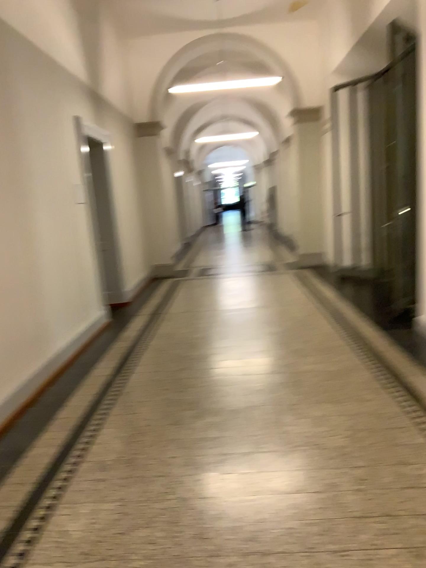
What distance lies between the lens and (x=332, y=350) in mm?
4355

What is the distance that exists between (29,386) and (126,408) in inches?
34.3

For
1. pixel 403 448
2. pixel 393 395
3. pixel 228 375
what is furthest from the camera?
pixel 228 375

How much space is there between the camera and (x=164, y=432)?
302cm

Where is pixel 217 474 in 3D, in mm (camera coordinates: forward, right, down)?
(2504, 19, 1018)

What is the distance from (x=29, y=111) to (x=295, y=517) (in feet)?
12.5

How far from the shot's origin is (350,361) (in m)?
4.04

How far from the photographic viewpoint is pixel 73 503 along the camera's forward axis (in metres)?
2.37

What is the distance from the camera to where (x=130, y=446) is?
2.89 m

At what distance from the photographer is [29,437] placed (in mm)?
3137

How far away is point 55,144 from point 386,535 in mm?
4269

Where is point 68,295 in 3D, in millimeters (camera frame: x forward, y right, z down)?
(4730, -1449, 128)

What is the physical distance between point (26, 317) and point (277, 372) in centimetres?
208

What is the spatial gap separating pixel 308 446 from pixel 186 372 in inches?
61.2

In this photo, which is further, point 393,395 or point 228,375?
point 228,375

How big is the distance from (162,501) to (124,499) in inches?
7.8

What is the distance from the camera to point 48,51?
474 centimetres

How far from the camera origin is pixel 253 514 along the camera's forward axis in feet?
7.16

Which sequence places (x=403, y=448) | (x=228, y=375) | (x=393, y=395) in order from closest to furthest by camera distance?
1. (x=403, y=448)
2. (x=393, y=395)
3. (x=228, y=375)

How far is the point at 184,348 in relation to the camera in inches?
186

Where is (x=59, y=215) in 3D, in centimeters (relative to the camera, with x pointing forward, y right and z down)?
(461, -150, -65)

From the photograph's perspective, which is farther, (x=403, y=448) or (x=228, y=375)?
(x=228, y=375)
